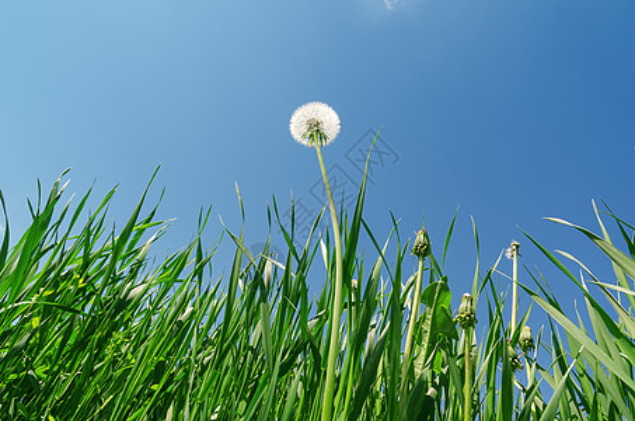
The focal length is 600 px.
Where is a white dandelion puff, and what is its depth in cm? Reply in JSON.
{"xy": [314, 124], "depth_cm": 53.9}
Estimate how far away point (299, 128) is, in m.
0.547
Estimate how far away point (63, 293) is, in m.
0.442
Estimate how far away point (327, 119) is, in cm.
54.2
